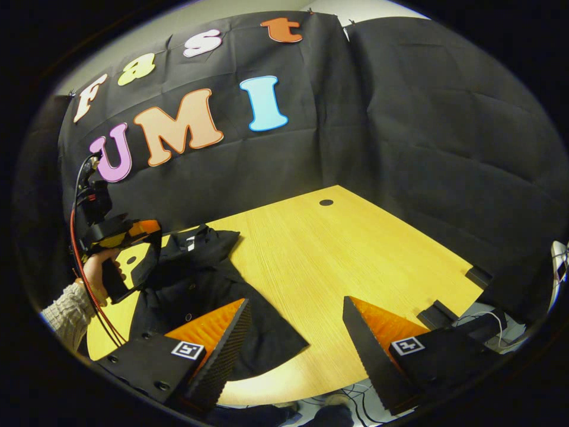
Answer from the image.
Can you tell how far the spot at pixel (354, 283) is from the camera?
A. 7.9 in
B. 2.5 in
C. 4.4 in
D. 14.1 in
D
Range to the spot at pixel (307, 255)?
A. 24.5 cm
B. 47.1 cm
B
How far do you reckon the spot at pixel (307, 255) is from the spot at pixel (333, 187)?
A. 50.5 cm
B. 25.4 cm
A
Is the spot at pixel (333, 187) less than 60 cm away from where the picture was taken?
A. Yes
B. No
B
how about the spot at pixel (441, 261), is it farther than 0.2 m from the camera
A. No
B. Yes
B
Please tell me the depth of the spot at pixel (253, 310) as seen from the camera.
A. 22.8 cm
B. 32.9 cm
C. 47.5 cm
B
